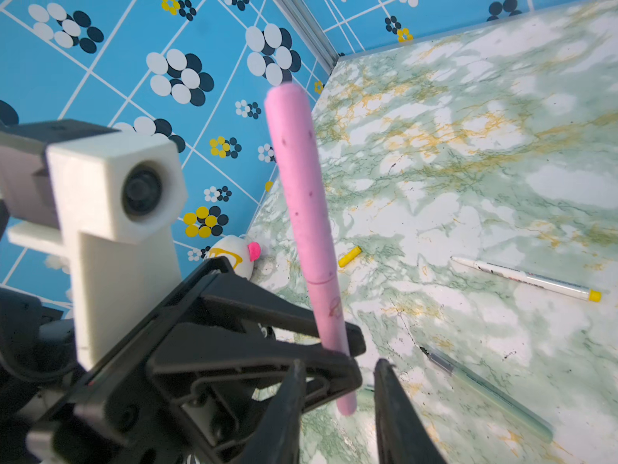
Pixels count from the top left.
Query: Sideways distance, fingertips to the yellow cap located at <349, 256>?
Options: left by 2.6 cm | right by 2.6 cm
Result: right by 2.6 cm
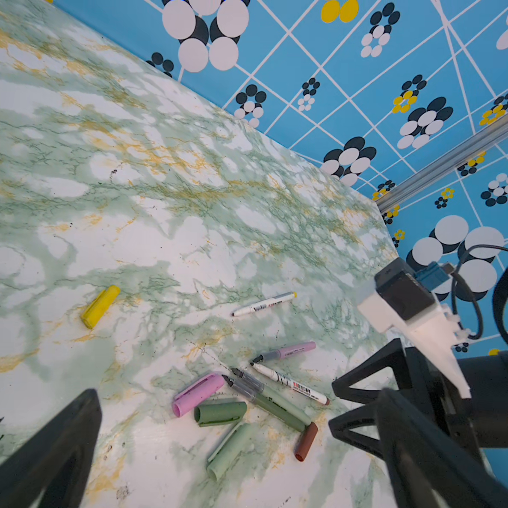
Query: Sideways distance, fingertips to the yellow cap located at <100, 306>?
Options: left by 11.8 cm | right by 11.8 cm
Result: left by 11.8 cm
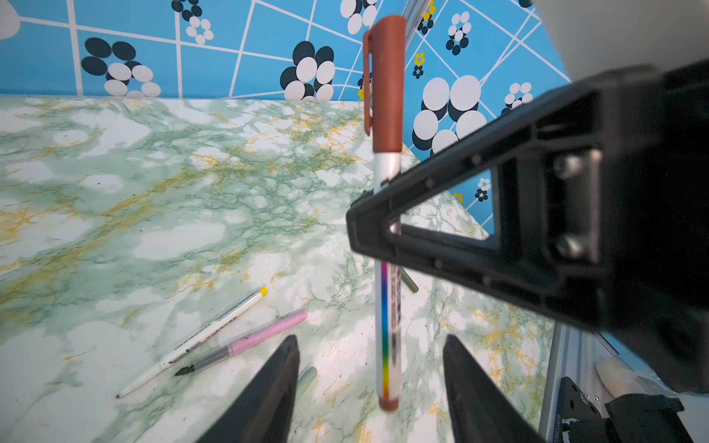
Query: Sideways distance, fingertips to the pink pen located at <261, 334>?
Options: right by 10.9 cm | left by 10.9 cm
Result: left by 10.9 cm
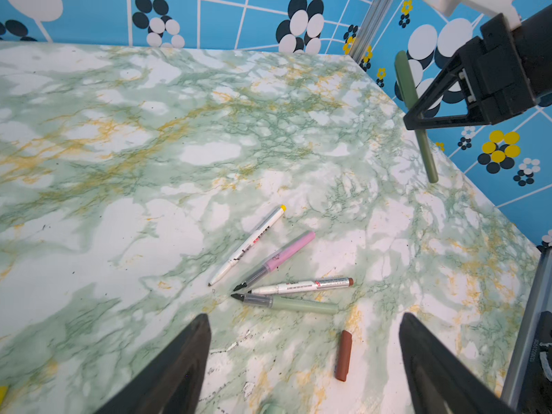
Query: Sideways distance, fingertips to the brown cap located at <343, 355>?
Options: left by 4.5 cm | right by 4.5 cm
Result: right by 4.5 cm
